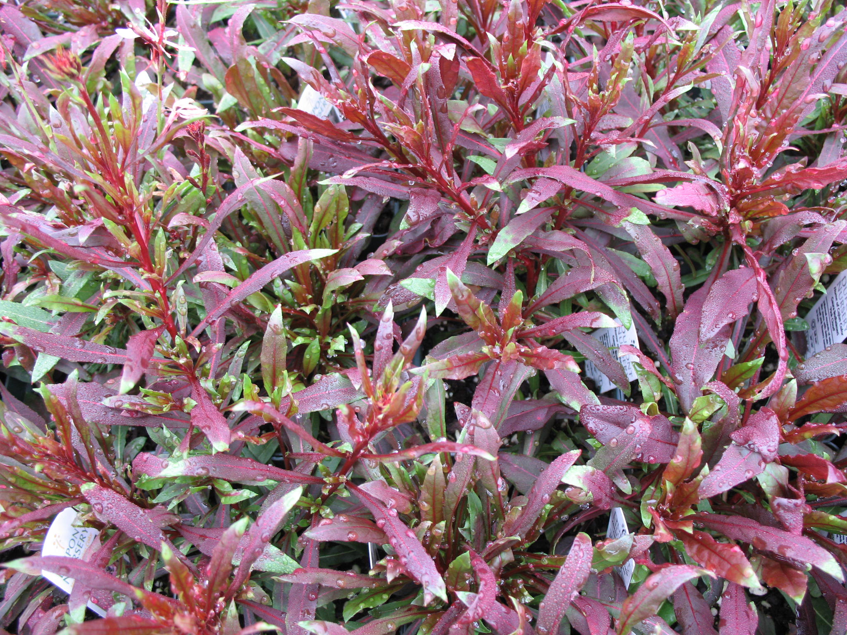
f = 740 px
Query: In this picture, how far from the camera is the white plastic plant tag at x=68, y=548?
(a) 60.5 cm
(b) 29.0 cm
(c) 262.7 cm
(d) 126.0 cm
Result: b
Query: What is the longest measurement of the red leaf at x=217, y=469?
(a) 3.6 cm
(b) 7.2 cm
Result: b
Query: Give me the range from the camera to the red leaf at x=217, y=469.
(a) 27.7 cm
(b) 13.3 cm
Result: a
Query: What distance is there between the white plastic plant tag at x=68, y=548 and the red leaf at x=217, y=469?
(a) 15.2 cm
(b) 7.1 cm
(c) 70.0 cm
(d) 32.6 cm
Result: b
